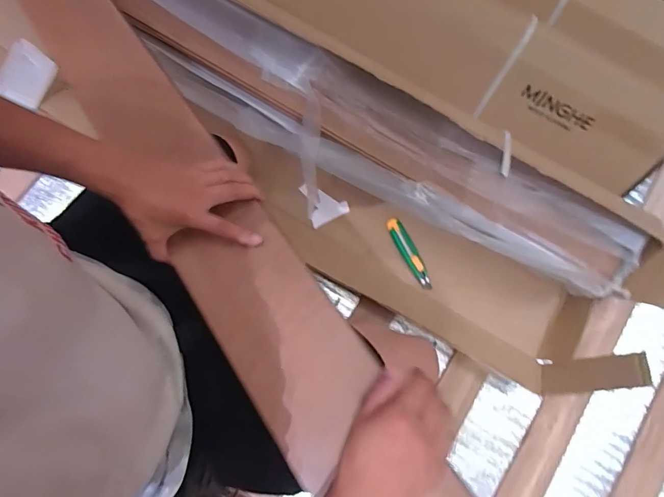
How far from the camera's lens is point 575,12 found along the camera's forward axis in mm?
775

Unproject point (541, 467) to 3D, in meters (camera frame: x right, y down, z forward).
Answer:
(0.415, 0.433, 0.793)

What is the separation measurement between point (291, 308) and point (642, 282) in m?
0.706

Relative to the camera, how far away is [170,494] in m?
0.489

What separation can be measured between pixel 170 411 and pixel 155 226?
8.32 inches

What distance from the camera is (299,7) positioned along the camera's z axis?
900 mm

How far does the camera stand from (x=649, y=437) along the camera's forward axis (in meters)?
0.801

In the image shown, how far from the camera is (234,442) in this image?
21.54 inches

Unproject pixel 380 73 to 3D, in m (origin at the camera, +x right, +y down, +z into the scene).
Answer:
(0.090, -0.324, 0.738)

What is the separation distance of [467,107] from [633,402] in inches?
26.78

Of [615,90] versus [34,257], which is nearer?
[34,257]

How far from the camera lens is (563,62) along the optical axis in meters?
0.702

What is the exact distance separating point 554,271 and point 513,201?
0.138m

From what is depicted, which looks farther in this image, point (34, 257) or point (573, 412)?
point (573, 412)

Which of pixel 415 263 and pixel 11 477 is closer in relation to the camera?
pixel 11 477

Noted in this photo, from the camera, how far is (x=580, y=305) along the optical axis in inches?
30.89

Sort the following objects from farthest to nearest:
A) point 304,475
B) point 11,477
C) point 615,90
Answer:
point 615,90
point 304,475
point 11,477

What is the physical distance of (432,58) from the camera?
77.9 cm

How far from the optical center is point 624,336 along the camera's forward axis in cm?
85.5

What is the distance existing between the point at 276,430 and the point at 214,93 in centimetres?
65.0

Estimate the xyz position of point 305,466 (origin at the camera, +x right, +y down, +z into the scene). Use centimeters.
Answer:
(-2.7, 22.7, 41.8)

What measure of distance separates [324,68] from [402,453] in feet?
2.168

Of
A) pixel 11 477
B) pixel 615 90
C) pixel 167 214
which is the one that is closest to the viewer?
pixel 11 477
